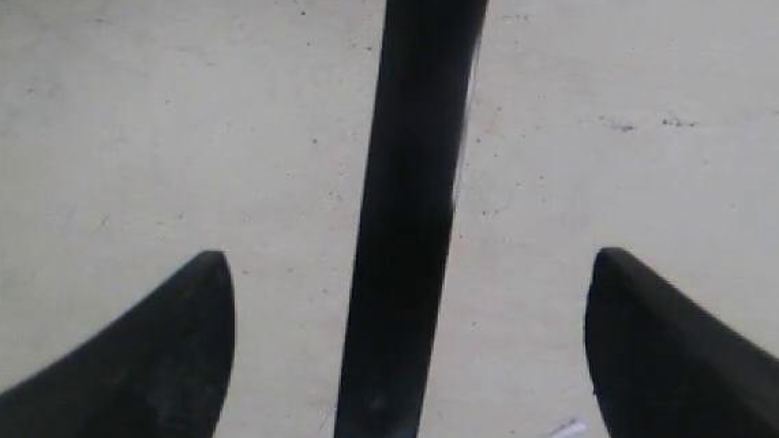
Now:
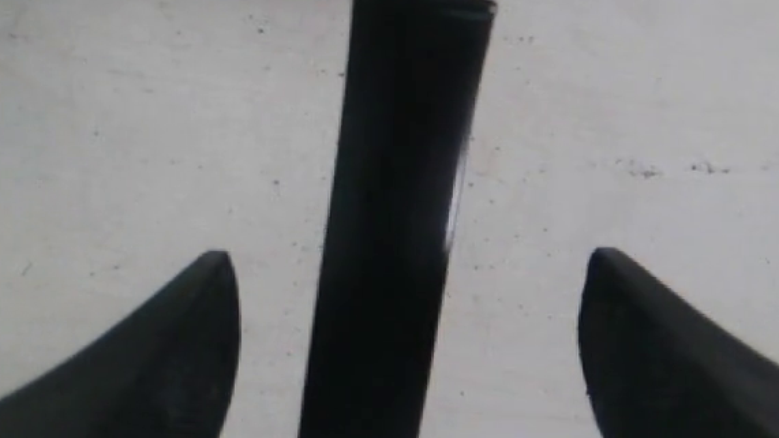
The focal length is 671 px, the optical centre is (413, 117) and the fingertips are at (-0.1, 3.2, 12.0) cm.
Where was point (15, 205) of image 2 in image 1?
[96, 164]
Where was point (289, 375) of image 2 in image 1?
[326, 310]
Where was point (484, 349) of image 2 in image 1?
[491, 285]
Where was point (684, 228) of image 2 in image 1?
[658, 175]
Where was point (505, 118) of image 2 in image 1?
[505, 83]
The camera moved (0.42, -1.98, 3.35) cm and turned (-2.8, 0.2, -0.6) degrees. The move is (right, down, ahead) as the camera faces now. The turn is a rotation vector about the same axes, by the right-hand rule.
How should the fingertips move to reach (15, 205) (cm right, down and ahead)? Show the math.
In image 1: (96, 164)
Lens distortion: small
With the camera's turn undone = (96, 164) rotated by (2.8, -0.2, 0.6) degrees = (93, 128)
Parallax in x = 93 - 15 = 78 px
Pixels from centre = 93 - 413 = -320 px
Depth = (focal length * move right - pixels from centre * move ahead) / parallax = (671 * 0.42 - (-320) * 3.35) / 78 = (281.82 - (-1072)) / 78 = 1353.82 / 78 = 17.4 cm
Right of the camera ~ -10.2 cm
Down from the camera ~ 2.2 cm
From the fingertips = (right, down, depth) - fingertips = (-10.2, 2.2, 17.4) - (-0.1, 3.2, 12.0) = (-10.1, -1.0, 5.4) cm
Is that point where the fingertips would close? no
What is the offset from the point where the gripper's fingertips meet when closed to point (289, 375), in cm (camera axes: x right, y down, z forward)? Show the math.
In image 1: (326, 310)
Lens distortion: small
With the camera's turn undone = (326, 310) rotated by (2.8, -0.2, 0.6) degrees = (323, 274)
Parallax in y = 274 - 375 = -101 px
Pixels from centre = 274 - 117 = 157 px
Depth = (focal length * move down - pixels from centre * move ahead) / parallax = (671 * (-1.98) - 157 * 3.35) / (-101) = (-1328.58 - 525.95) / (-101) = -1854.53 / (-101) = 18.4 cm
Right of the camera = (x - centre x) * depth / focal length = (289 - 413) * 18.4 / 671 = -3.4 cm
Down from the camera = (y - centre y) * depth / focal length = (375 - 117) * 18.4 / 671 = 7.1 cm
From the fingertips = (right, down, depth) - fingertips = (-3.4, 7.1, 18.4) - (-0.1, 3.2, 12.0) = (-3.3, 3.9, 6.4) cm
Is that point where the fingertips would close? no
